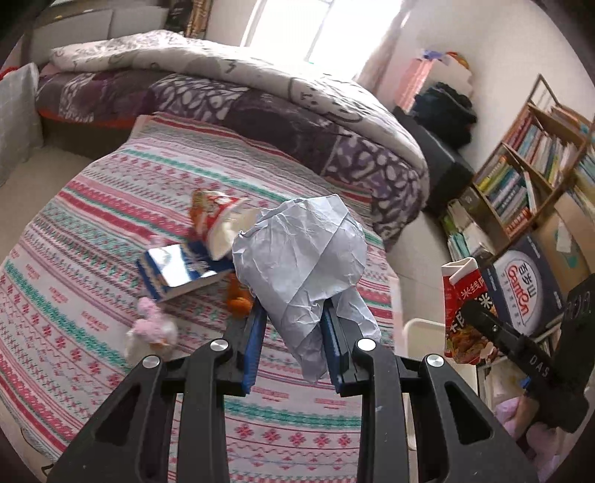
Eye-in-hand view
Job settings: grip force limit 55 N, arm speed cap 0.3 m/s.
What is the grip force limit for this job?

The grip force limit is 55 N.

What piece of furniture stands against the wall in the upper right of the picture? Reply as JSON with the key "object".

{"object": "bookshelf"}

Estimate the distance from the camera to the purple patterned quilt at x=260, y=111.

Roughly 18.2 inches.

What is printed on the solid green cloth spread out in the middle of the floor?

The cloth isn't solid green; it is mostly white with pink, red and green patterned stripes.

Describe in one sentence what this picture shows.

A black gripper holds a crumpled silvery-white sheet in a bedroom, above a patterned cloth with a few small items on it, and a second gripper holds a red packet at the right.

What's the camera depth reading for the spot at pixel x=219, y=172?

Roughly 14.7 inches.

